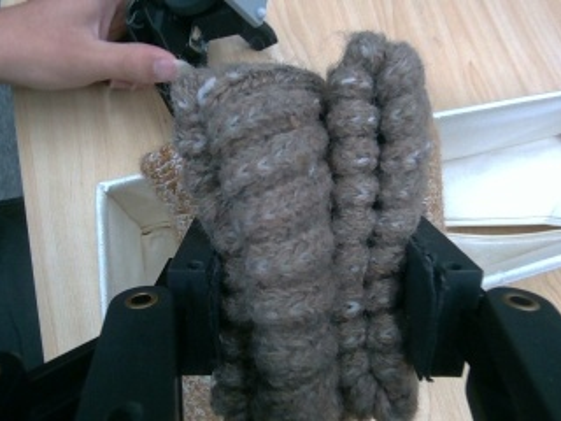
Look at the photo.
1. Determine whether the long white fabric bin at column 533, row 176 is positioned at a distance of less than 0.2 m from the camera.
no
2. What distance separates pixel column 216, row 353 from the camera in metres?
Its depth is about 0.076 m.
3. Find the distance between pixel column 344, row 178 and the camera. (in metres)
The camera is 0.082 m from pixel column 344, row 178.
